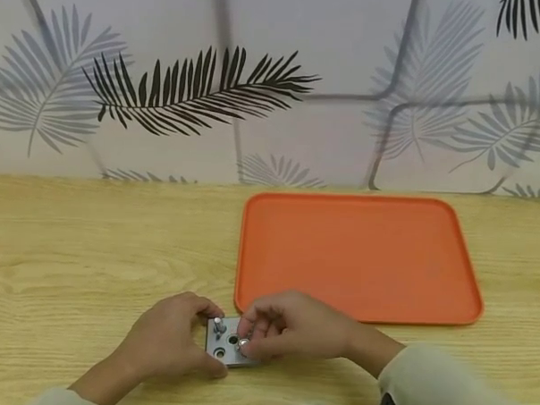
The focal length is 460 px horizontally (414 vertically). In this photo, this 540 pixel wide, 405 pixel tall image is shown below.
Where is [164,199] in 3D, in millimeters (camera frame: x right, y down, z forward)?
(-156, -5, 700)

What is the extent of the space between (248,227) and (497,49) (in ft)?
1.245

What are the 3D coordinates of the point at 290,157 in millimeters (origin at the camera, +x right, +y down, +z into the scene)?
(29, -69, 650)

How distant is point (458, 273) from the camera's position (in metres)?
0.568

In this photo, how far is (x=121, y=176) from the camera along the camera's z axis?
0.714 meters

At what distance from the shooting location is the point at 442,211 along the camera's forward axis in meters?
0.631

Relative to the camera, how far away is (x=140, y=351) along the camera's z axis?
426 millimetres

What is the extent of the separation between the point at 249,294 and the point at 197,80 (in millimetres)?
286

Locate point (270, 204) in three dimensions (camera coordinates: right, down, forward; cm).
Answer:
(0.1, 0.3, 64.8)

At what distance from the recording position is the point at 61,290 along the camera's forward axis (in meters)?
0.583

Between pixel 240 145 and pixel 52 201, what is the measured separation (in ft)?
0.968

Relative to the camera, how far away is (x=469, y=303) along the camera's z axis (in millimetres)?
549

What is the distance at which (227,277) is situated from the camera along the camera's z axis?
59.0 centimetres

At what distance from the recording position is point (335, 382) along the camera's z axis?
0.502 meters

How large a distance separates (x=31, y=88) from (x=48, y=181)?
0.197 meters

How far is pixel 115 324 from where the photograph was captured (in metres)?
0.551

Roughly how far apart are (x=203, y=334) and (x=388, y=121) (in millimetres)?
365
